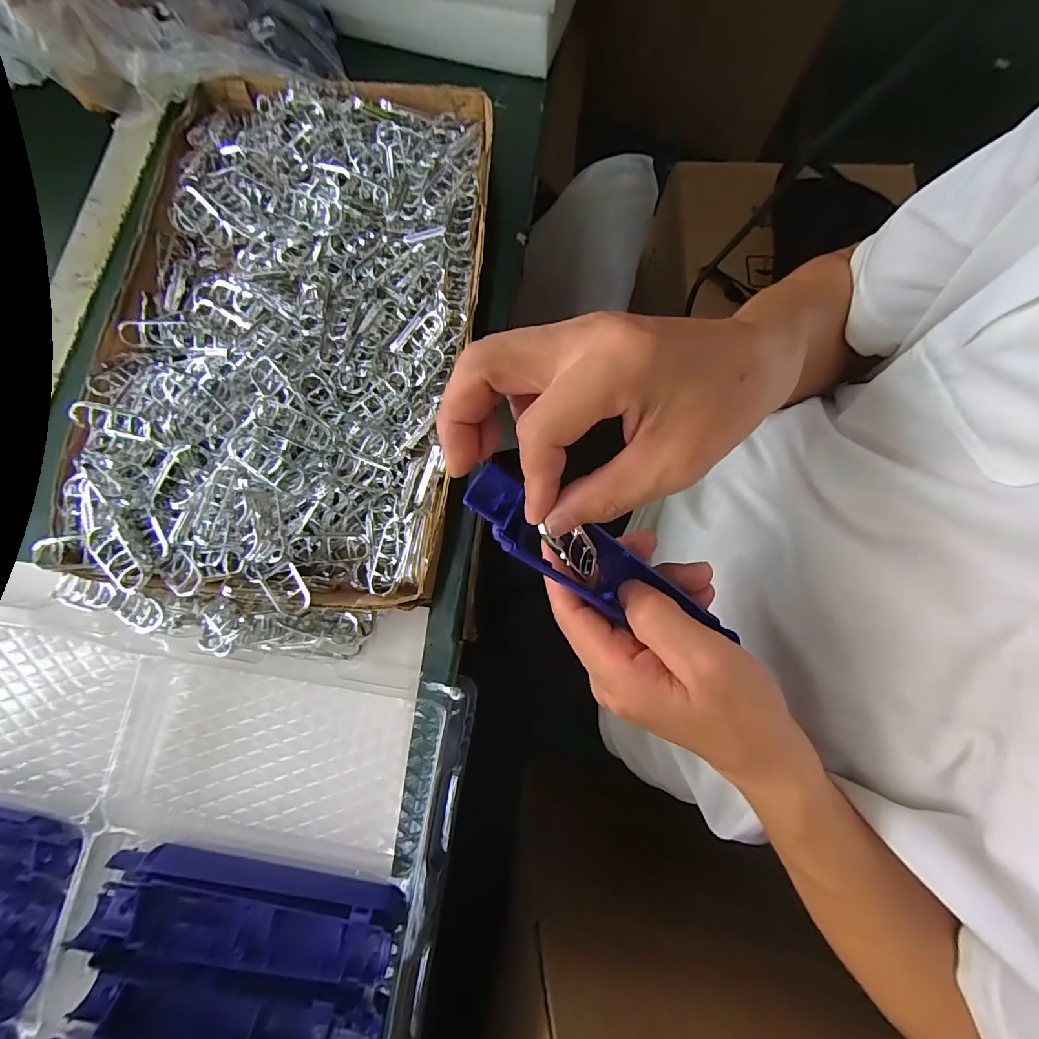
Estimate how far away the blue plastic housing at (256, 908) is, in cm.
27.6
